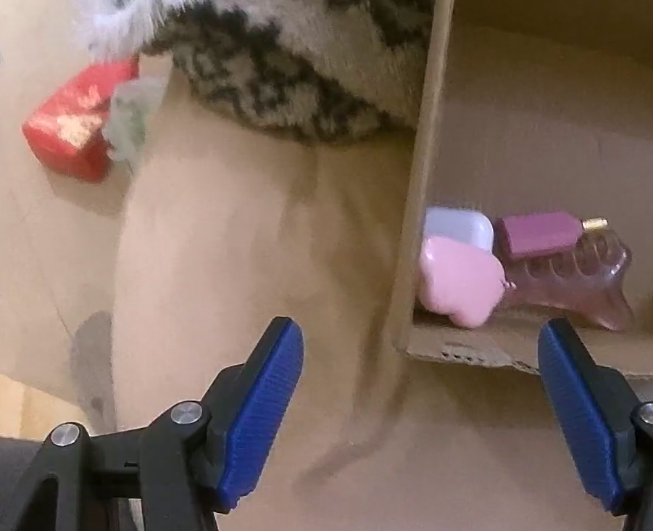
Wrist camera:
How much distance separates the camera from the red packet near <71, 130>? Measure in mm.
749
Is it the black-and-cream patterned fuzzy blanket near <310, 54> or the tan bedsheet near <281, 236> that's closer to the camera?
black-and-cream patterned fuzzy blanket
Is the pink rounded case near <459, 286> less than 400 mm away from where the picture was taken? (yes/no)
Yes
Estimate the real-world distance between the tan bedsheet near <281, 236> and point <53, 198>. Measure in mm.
820
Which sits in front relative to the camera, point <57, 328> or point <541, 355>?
point <541, 355>
